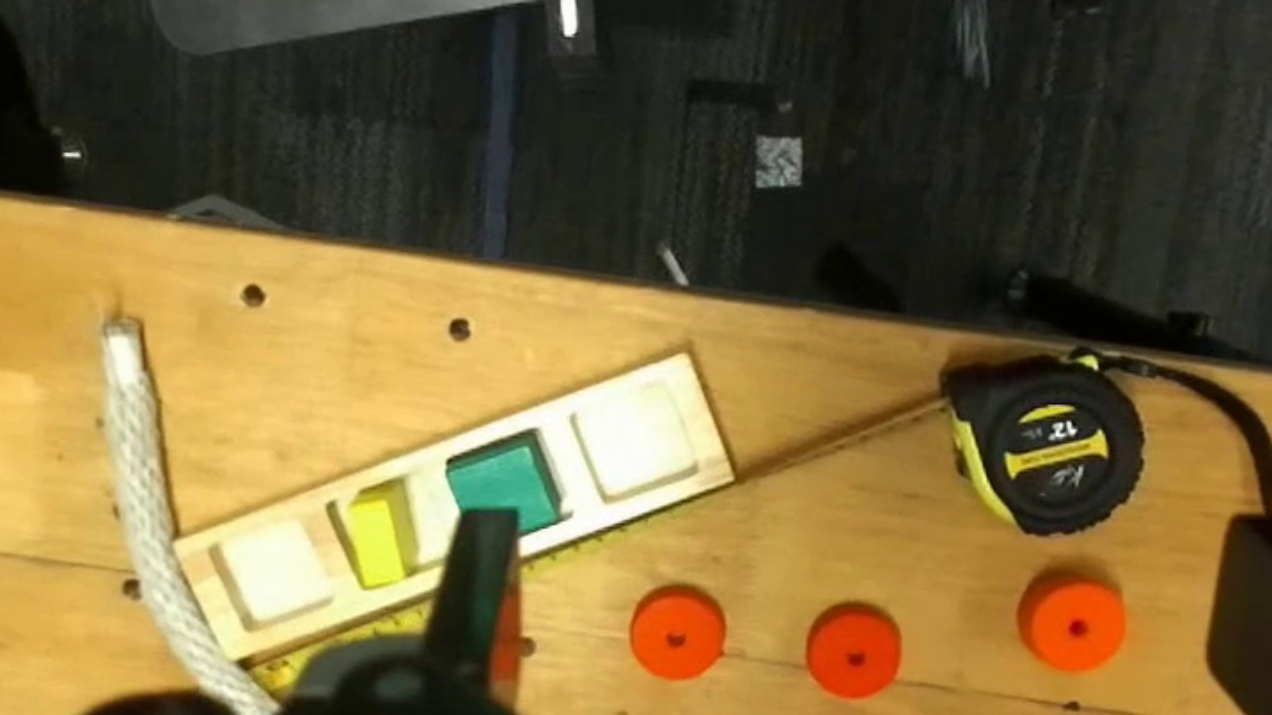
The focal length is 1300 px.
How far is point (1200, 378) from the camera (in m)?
0.483
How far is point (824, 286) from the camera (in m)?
1.379
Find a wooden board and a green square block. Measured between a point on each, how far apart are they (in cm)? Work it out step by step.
Wooden board: at (235, 557), depth ≈ 51.0 cm
Green square block: at (502, 478), depth ≈ 48.4 cm
Offset across the image ≈ 11.2 cm
Depth offset = 51.0 - 48.4 = 2.6 cm
Distance = √(offset across the image² + depth offset²) = √(11.2² + 2.6²) = 11.5 cm
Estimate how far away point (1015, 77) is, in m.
1.326
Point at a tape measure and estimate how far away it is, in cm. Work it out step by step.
Position in the image: (1045, 424)
Edges: (957, 458), (1143, 433)
Span in the image = √((1143 - 957)² + (458 - 433)²) = 188 px
Actual span ≈ 6.5 cm
Distance = focal length · actual span / span in the image = 1300 · 6.5 / 188 = 44.9 cm
